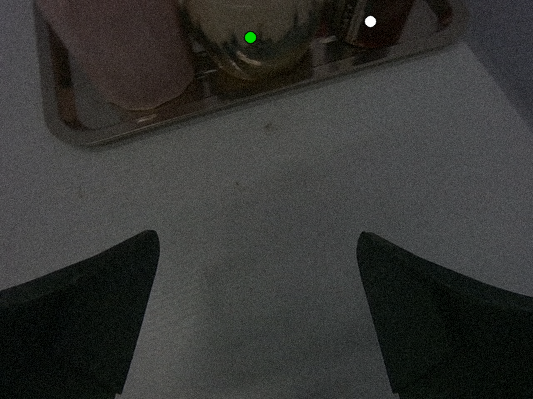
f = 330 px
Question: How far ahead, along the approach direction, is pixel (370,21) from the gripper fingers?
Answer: 0.183 m.

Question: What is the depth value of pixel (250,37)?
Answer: 0.213 m.

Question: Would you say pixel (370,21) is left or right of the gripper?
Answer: Right.

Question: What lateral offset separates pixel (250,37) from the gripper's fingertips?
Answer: 0.007 m to the left.

